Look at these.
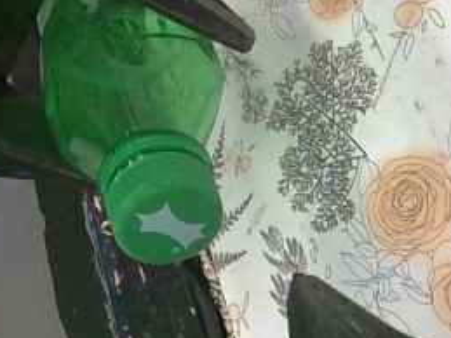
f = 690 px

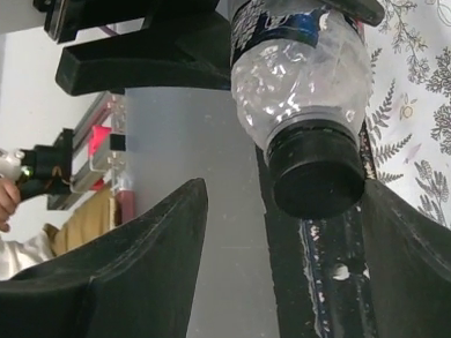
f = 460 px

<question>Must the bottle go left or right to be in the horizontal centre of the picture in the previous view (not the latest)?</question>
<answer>Right</answer>
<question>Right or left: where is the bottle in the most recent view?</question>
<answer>Right</answer>
